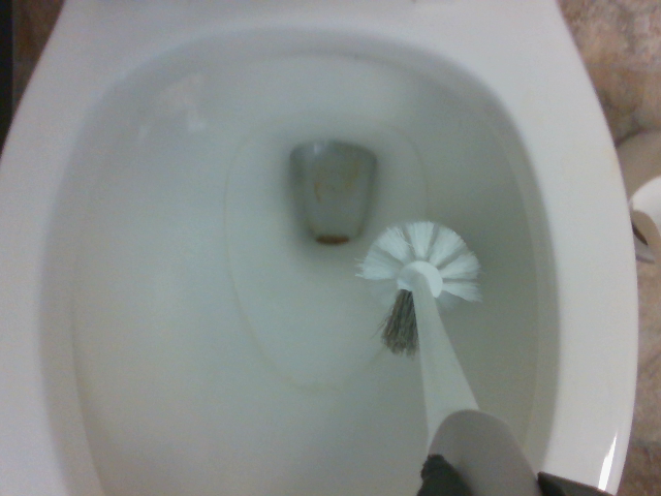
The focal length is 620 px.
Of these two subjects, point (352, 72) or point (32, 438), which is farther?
point (352, 72)

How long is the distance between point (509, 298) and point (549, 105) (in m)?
0.113

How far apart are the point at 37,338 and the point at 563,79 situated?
31.1 cm

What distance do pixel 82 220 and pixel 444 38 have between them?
230mm

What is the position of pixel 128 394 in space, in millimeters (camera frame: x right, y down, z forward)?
(-133, 100, 413)

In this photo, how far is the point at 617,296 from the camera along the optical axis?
31.3 centimetres

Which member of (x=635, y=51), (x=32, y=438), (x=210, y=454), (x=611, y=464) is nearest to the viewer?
(x=611, y=464)

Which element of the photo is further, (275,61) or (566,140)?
(275,61)

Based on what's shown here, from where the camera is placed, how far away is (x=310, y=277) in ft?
1.743

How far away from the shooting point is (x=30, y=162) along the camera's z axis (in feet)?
1.119

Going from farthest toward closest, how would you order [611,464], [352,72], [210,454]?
1. [210,454]
2. [352,72]
3. [611,464]

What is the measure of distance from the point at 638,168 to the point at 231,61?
0.433 metres

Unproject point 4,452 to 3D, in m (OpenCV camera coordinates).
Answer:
(-0.179, 0.116, 0.346)

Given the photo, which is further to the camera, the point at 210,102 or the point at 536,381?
the point at 210,102

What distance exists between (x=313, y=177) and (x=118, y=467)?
1.009ft

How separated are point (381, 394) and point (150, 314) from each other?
177 mm

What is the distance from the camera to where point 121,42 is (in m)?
0.337

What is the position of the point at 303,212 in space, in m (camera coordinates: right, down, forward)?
(-0.027, -0.027, 0.584)

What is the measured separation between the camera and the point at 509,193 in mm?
355

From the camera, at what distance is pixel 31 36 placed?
2.361 feet

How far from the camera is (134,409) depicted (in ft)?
1.362

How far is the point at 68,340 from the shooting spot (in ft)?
1.216

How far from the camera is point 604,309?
31.3 cm
